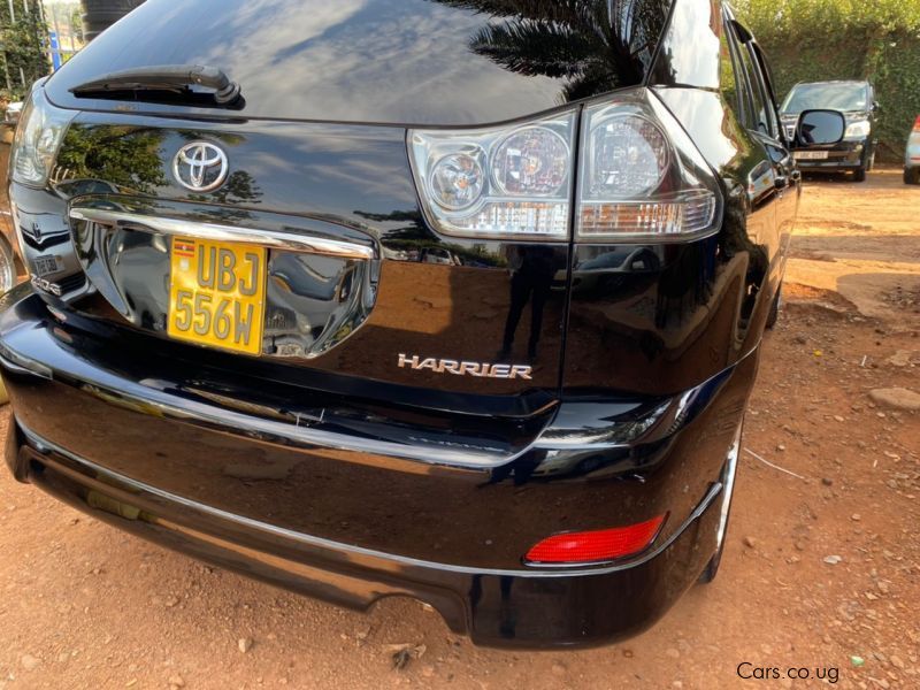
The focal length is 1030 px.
Physically, the rear windshield wiper is about 37 cm in length.
In this image, the depth of the chrome trim strip at pixel (336, 544) is roughly 226 cm.
The yellow license plate is approximately 26 cm in width.
